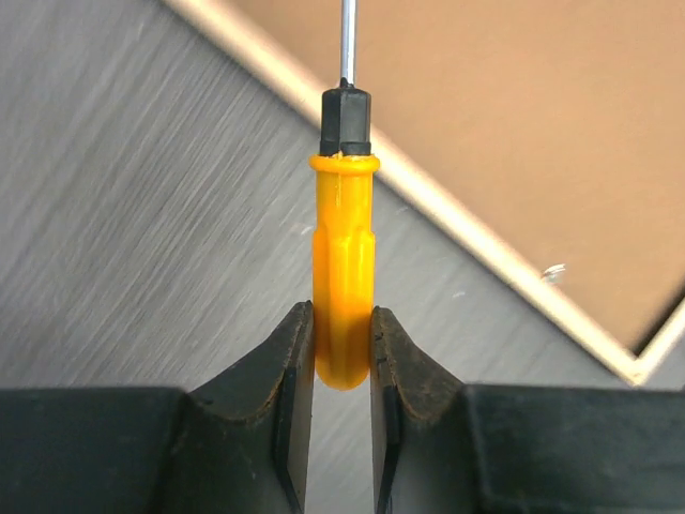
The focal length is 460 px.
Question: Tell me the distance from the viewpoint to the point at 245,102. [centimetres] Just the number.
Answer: 26.9

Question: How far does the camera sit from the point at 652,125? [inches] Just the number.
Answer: 12.5

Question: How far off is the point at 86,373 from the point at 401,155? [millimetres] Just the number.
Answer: 236

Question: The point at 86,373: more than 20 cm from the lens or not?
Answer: yes

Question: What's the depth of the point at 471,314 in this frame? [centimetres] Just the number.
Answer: 32.1

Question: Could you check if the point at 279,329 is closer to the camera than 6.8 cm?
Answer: no

